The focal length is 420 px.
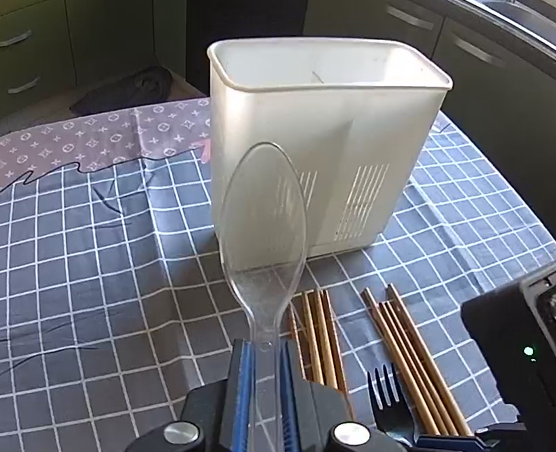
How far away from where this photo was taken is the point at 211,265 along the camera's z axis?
316mm

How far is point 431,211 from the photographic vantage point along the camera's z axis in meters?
0.388

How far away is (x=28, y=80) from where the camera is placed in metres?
1.442

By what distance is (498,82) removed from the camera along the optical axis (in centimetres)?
76.0

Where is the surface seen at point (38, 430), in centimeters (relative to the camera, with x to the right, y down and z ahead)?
(-15.2, 12.8, 20.9)

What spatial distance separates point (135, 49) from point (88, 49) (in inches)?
9.72

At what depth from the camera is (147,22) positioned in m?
1.678

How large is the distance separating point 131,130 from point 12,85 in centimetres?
143.6

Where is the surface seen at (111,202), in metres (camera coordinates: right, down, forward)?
(-0.147, -0.022, 0.348)

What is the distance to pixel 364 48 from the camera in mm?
264

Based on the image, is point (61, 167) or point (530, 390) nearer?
point (530, 390)

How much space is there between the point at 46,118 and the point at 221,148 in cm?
176.5

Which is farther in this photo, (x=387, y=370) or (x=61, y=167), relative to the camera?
(x=61, y=167)

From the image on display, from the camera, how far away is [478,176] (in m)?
0.448

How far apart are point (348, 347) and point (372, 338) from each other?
0.82 inches

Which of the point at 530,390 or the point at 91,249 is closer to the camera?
the point at 530,390

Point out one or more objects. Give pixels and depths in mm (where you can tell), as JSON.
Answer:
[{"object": "table", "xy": [63, 282], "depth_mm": 287}, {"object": "white utensil holder", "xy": [321, 147], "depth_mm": 239}, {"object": "clear plastic spoon", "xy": [263, 221]}]

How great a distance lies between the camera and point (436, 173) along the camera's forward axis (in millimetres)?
437
